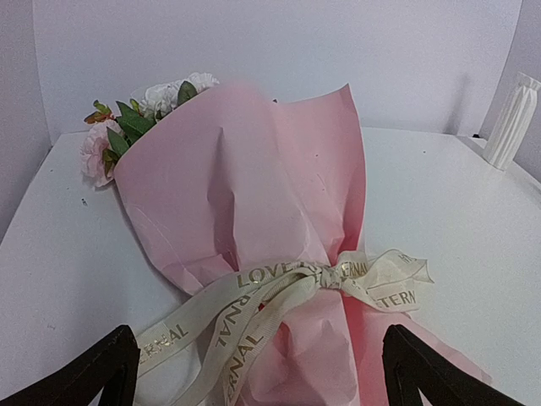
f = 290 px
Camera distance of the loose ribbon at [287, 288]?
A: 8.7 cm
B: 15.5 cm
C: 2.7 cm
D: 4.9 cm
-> B
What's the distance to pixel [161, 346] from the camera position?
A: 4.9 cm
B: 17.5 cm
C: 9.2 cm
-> B
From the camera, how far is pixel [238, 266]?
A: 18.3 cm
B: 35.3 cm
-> A
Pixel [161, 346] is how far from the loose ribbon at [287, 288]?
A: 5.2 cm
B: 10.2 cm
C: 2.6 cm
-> B
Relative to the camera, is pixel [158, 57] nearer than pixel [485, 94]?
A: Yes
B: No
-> A
